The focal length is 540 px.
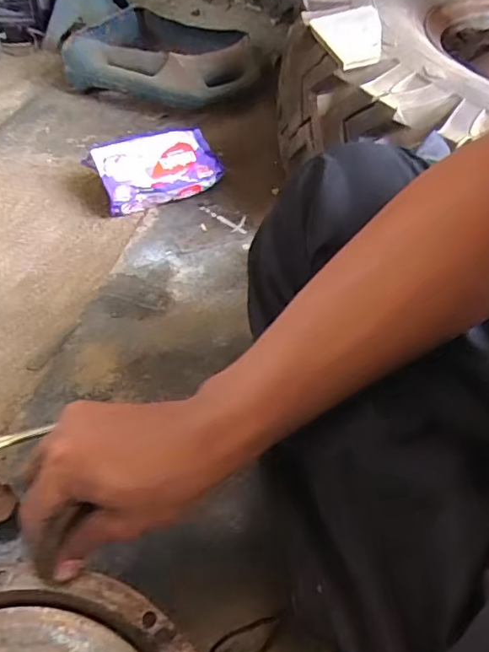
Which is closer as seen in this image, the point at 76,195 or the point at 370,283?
the point at 370,283

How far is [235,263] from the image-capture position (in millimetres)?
640

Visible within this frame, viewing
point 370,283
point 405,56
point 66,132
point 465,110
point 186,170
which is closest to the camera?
point 370,283

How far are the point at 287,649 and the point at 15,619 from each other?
7.06 inches

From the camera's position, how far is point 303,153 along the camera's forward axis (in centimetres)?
64.5

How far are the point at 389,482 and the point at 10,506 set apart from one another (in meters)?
0.28

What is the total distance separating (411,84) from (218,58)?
0.40 m

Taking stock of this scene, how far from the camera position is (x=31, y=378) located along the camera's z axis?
521 millimetres

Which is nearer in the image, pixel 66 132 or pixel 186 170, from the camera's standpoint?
pixel 186 170

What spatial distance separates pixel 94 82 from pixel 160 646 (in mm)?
794

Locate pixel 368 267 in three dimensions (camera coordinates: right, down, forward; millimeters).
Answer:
(69, -33, 304)

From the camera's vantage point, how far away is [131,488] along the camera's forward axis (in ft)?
1.00

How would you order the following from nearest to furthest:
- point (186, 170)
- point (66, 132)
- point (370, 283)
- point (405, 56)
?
point (370, 283) < point (405, 56) < point (186, 170) < point (66, 132)

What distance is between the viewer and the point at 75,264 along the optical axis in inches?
24.69

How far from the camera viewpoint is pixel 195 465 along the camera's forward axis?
30.9 centimetres

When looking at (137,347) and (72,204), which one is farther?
(72,204)

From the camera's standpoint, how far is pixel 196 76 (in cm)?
83.1

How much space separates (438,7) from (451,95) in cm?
34.8

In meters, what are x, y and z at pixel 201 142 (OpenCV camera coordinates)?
(-0.059, -0.249, 0.731)

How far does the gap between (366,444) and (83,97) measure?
2.611ft

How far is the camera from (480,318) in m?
0.31

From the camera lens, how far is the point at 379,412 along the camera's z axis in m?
0.32

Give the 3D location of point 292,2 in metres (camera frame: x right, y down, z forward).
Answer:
(0.099, -0.663, 1.092)
